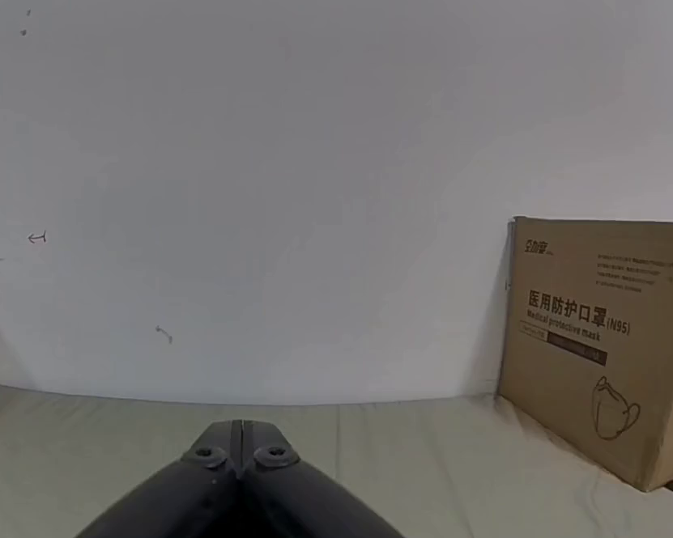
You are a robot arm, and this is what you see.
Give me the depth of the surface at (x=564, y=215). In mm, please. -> 1297 mm
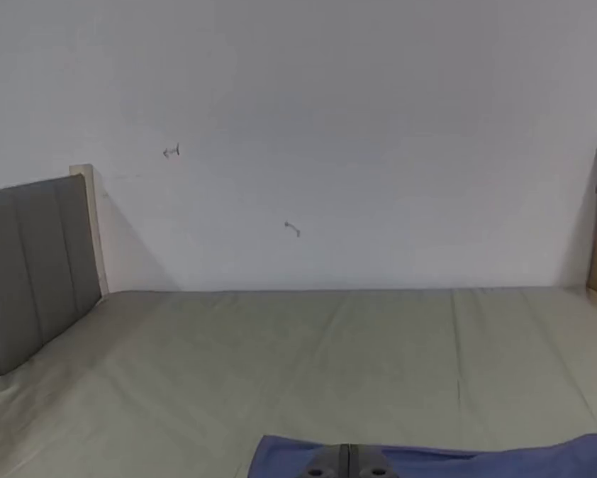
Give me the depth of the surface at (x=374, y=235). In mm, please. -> 1089 mm
